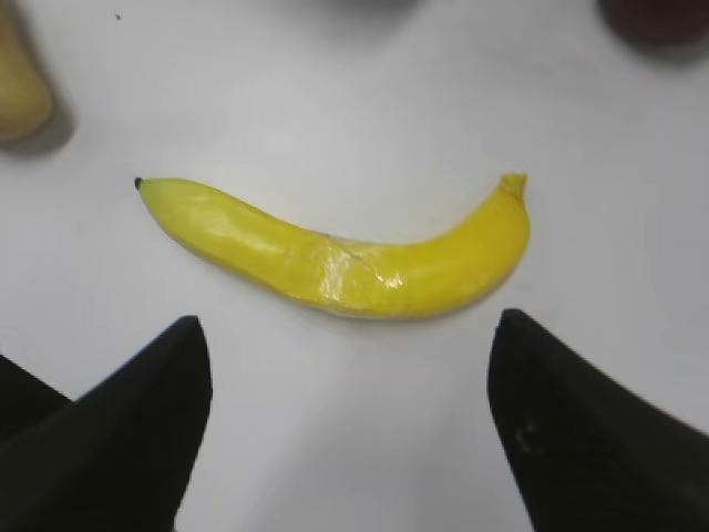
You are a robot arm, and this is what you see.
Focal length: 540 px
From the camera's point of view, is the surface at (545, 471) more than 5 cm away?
yes
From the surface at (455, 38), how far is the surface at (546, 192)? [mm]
Straight line: 89 mm.
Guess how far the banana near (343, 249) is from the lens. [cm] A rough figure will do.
It's 24 cm away.
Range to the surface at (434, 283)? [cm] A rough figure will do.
About 23 cm.
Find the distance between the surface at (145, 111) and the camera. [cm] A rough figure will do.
Its depth is about 27 cm.
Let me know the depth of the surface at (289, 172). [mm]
Its depth is about 266 mm.
